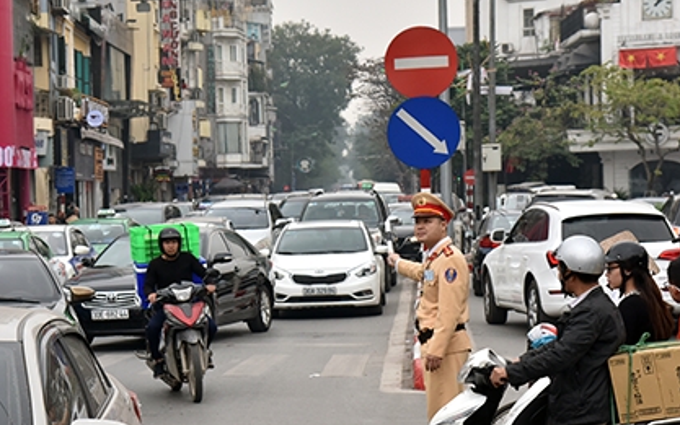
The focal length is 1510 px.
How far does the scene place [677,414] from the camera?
6999 mm

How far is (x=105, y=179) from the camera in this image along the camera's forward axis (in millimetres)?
66892

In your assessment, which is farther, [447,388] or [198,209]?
[198,209]

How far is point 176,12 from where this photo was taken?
79859 mm

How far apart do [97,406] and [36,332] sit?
58 cm

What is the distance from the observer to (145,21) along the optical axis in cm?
7629

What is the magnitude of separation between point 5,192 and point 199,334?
32739 mm

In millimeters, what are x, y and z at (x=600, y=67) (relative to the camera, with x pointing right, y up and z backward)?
(11974, 6657, -70221)

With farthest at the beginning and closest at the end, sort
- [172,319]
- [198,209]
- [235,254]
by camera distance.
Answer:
[198,209] → [235,254] → [172,319]

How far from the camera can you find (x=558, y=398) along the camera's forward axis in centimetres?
698

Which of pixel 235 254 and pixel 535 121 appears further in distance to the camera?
pixel 535 121

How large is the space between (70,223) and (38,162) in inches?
762

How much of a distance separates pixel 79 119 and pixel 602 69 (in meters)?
26.5

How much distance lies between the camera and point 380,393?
46.8 ft

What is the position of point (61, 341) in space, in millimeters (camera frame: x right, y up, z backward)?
(-1118, -516, -6028)

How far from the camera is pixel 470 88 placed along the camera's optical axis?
2084 inches

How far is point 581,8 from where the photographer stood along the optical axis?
259ft

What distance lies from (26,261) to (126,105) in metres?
52.6

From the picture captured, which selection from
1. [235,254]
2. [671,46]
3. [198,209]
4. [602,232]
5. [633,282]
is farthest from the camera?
[671,46]

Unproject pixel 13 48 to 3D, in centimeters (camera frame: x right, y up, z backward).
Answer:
(-980, 495, -4540)

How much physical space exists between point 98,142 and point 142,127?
555 inches

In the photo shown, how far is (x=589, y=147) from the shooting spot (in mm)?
74000
